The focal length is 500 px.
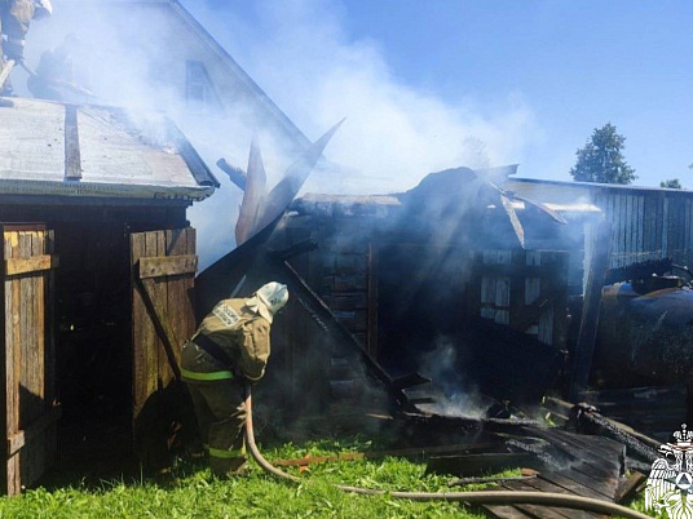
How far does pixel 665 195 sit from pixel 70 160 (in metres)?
16.5

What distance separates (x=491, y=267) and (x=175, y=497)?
495 cm

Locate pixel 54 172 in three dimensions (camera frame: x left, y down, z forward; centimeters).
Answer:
(297, -89, 500)

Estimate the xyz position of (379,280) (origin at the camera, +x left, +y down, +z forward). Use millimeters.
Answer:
(-501, 328, 7732)

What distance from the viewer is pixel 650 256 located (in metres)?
15.4

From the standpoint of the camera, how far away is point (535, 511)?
3.98 meters

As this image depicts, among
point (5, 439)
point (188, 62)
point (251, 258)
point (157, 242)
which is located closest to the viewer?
point (5, 439)

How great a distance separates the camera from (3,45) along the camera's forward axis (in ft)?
26.0

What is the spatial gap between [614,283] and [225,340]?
6.22 metres

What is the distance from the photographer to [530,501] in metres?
4.06

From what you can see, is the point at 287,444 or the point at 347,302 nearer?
the point at 287,444

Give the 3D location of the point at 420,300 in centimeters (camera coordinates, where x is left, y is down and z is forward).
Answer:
(-114, 63, 781)

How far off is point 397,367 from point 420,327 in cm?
77

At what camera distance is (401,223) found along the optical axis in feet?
22.0

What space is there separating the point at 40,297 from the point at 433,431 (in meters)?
4.18

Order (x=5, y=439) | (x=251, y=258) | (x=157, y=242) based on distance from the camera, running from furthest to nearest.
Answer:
(x=251, y=258) → (x=157, y=242) → (x=5, y=439)

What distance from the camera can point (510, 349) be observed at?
6.86 meters

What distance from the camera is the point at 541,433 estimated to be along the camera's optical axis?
527 cm

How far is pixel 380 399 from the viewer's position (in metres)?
6.26

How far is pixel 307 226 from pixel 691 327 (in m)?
4.86

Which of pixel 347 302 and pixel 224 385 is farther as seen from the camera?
pixel 347 302

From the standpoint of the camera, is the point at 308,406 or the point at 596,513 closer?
the point at 596,513

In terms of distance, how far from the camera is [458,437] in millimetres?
5515
